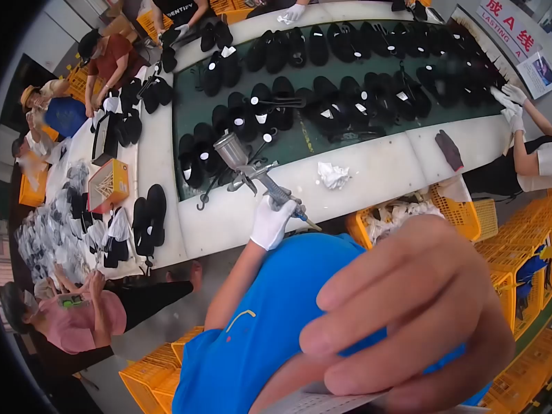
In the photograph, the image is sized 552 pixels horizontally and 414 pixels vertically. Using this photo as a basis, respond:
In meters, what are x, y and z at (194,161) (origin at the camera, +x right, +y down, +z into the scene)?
(-0.339, -0.185, 0.818)

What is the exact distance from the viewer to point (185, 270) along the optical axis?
5.005ft

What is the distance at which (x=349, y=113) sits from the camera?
744 millimetres

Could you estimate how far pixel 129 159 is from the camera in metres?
0.854

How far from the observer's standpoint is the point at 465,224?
0.762 meters

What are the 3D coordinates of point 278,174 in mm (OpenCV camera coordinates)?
(9, -115, 751)

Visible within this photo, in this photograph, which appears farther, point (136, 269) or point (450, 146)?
point (136, 269)

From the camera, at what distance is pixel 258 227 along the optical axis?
1.383 feet

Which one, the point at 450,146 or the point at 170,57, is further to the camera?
the point at 170,57

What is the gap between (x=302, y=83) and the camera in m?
0.797

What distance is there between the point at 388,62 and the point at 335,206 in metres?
0.781

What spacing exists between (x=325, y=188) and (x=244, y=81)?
24.34 inches

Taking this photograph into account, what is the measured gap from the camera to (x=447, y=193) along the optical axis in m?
0.846

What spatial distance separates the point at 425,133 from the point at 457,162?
186 mm

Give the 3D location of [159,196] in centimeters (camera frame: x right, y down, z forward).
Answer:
(-49.7, -4.1, 80.3)

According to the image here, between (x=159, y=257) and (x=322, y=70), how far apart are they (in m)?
1.086

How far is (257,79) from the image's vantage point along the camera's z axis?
2.729 feet

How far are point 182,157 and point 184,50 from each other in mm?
679

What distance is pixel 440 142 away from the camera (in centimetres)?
63.5

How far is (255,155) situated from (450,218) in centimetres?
109.7
